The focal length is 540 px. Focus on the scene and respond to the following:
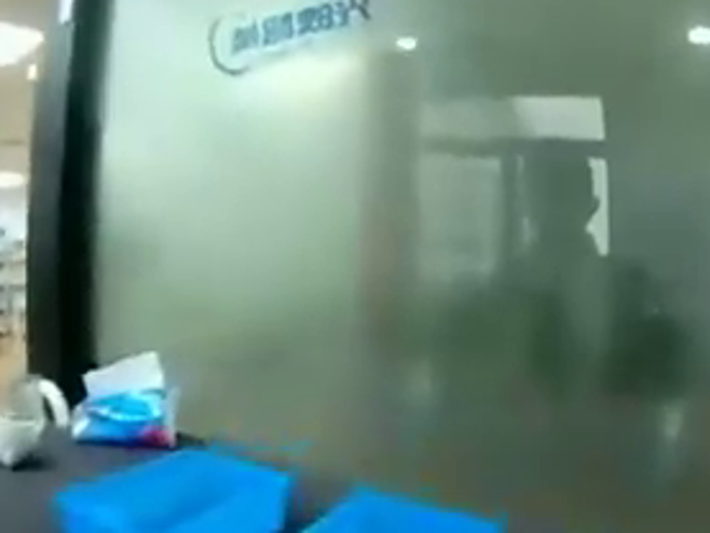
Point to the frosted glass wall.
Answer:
(544, 139)

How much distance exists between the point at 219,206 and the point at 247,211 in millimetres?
47

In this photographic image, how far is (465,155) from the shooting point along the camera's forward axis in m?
0.52

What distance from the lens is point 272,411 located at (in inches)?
24.46

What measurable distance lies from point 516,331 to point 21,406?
59.9 cm

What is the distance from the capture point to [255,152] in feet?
2.11

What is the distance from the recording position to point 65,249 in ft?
2.58

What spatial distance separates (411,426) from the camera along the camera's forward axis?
1.747 ft

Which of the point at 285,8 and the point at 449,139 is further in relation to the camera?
the point at 285,8

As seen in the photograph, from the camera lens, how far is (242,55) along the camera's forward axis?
25.95 inches

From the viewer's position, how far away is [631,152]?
0.44 metres

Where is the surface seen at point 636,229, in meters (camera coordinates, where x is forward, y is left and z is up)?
(0.433, -0.248, 0.044)

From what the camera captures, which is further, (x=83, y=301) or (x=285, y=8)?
(x=83, y=301)

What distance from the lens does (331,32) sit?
1.945 ft

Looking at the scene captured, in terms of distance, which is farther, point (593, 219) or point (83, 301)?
point (83, 301)

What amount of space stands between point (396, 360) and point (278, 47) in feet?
1.30

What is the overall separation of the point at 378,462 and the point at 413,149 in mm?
325

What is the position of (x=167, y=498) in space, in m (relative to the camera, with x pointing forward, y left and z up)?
(0.418, 0.159, -0.199)
